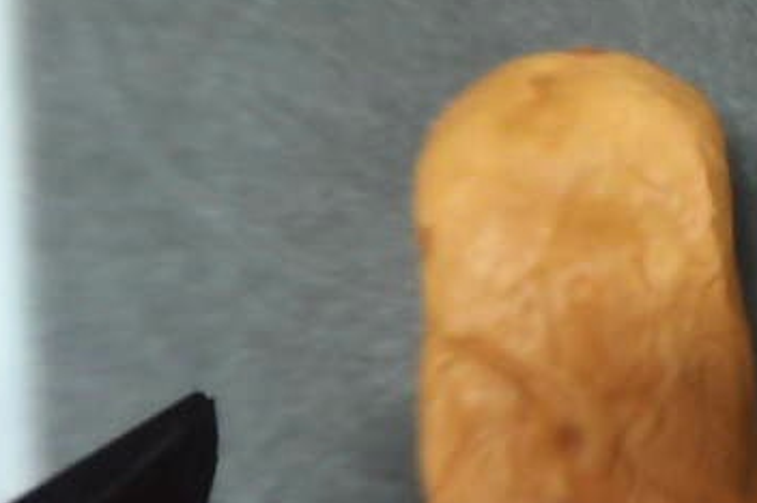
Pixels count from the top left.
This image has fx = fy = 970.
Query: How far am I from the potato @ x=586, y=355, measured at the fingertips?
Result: 0.013m
